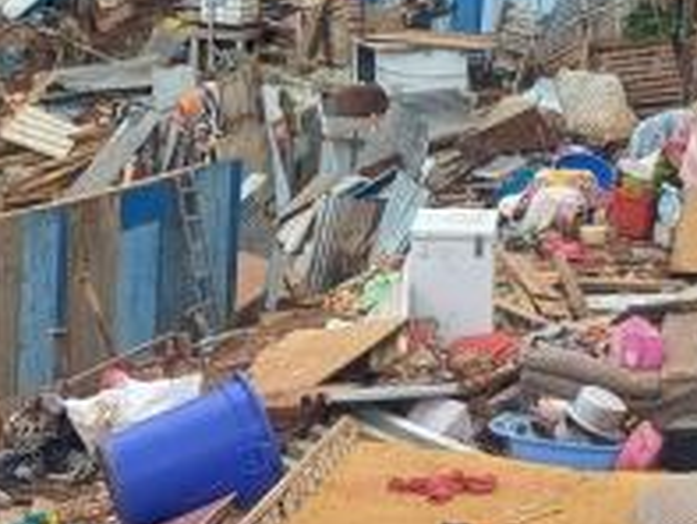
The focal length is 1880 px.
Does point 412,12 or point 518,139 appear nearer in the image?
point 518,139

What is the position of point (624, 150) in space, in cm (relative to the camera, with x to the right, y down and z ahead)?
(219, -89, 1490)

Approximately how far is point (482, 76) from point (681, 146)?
5.45m

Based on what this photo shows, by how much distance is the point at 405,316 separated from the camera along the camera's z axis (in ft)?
34.3

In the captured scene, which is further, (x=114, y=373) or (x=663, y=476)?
(x=114, y=373)

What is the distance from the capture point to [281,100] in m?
16.9

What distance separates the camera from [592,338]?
10.4m

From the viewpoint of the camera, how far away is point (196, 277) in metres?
12.6

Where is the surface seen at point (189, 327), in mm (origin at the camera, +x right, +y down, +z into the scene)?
(-1054, 432, 12492)

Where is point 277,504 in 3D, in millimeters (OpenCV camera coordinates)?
(-285, 976, 7626)

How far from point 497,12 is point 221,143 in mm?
6289

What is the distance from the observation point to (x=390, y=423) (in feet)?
29.8

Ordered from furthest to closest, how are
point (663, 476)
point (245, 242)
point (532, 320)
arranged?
point (245, 242) → point (532, 320) → point (663, 476)

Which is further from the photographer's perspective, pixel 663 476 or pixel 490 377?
pixel 490 377

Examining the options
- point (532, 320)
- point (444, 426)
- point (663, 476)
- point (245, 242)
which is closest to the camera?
point (663, 476)

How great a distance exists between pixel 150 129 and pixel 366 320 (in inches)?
197

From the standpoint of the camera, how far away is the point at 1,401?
11.2 m

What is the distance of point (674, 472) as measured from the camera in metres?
8.38

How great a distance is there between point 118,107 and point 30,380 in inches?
336

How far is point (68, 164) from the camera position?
610 inches

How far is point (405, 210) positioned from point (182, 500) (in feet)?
20.8

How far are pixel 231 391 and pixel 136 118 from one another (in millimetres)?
8423

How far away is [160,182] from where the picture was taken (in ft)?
39.8
